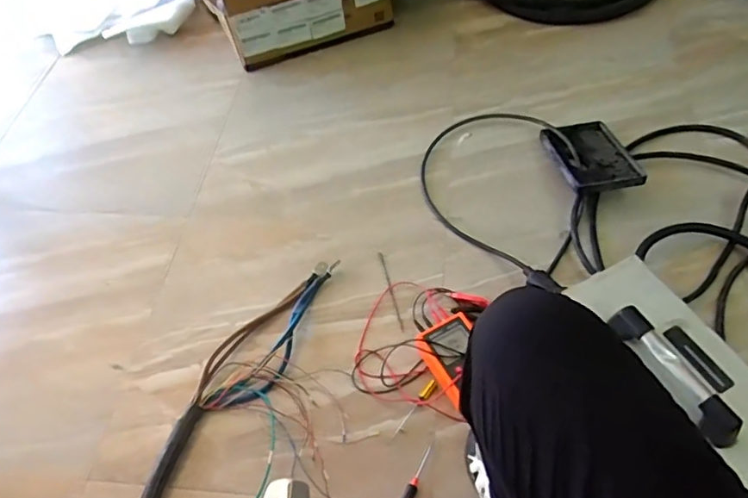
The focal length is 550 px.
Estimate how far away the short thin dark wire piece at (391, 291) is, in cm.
115.8
